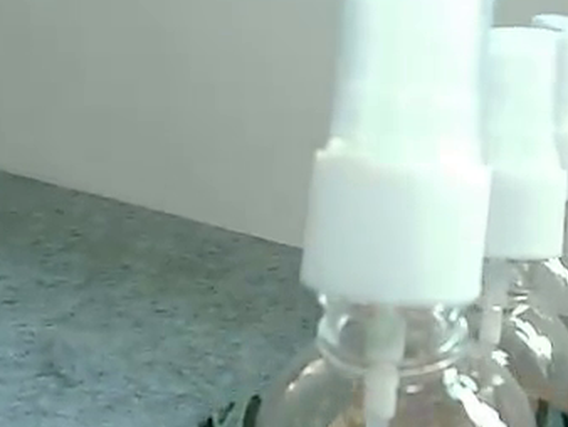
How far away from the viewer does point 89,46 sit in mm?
519

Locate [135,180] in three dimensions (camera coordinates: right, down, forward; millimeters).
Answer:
(-100, -22, 526)

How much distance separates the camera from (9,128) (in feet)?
1.901

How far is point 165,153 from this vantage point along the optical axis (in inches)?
19.93

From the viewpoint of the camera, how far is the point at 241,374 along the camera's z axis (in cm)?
30.9

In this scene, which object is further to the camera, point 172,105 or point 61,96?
point 61,96

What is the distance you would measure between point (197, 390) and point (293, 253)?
16.7 cm

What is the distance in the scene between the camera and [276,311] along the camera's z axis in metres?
0.368

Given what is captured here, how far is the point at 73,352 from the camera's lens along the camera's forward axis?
1.052 feet

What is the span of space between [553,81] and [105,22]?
41.4cm

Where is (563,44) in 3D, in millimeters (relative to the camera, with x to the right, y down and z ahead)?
(65, -39, 174)

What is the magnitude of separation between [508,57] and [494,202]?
0.026 meters

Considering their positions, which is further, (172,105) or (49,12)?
(49,12)

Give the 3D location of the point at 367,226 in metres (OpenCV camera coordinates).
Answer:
(0.010, 0.001, 0.089)

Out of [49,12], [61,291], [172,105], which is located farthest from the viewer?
[49,12]

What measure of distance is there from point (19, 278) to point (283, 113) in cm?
17.1

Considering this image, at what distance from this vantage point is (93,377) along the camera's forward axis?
0.301 metres

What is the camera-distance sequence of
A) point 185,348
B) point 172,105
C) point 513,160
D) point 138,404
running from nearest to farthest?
point 513,160, point 138,404, point 185,348, point 172,105

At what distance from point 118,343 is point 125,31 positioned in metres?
0.244

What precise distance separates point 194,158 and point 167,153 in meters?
0.022

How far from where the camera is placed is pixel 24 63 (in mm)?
556

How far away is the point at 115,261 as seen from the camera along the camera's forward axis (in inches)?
16.61

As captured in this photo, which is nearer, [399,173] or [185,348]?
[399,173]
